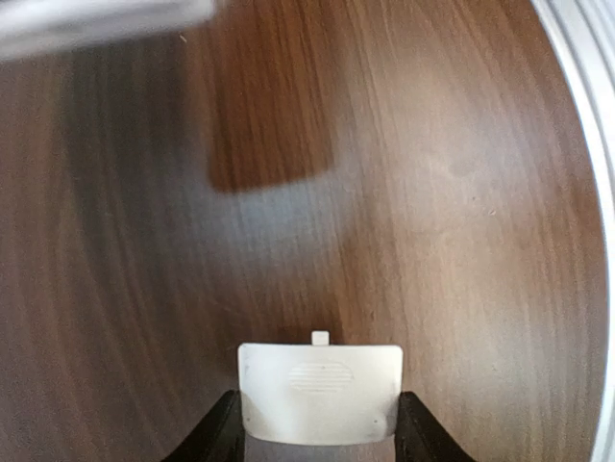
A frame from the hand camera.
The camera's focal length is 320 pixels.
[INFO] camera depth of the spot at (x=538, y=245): 5.0 in
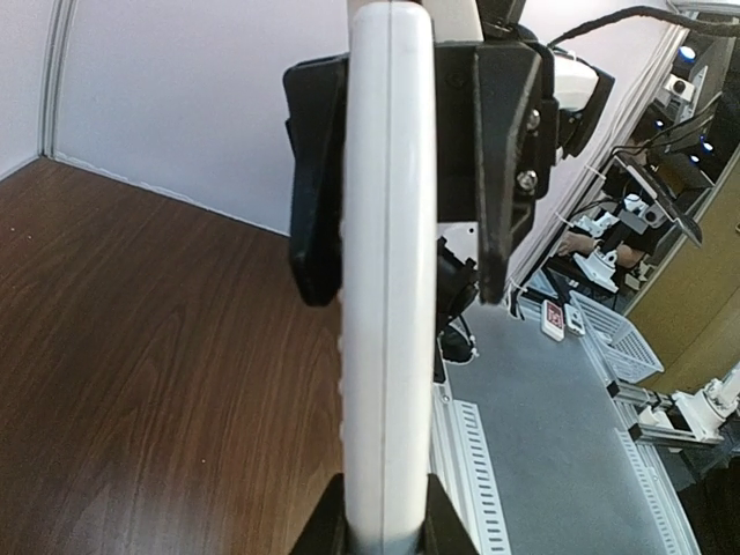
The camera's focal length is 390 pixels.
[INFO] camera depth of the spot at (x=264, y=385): 15.7 in
